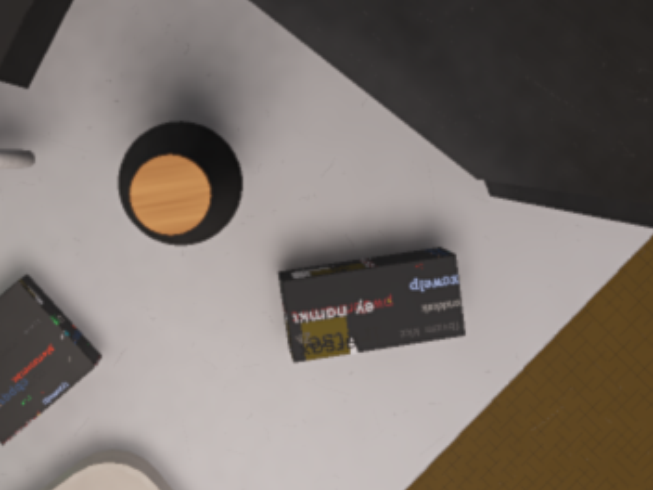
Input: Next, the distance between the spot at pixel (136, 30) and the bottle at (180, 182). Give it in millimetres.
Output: 248 millimetres
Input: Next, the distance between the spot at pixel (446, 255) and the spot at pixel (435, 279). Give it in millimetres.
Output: 16 millimetres
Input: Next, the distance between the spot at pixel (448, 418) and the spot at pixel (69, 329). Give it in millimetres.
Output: 254 millimetres
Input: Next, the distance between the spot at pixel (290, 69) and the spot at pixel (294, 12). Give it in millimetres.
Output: 77 millimetres
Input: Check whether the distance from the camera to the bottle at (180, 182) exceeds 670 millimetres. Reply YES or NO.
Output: NO
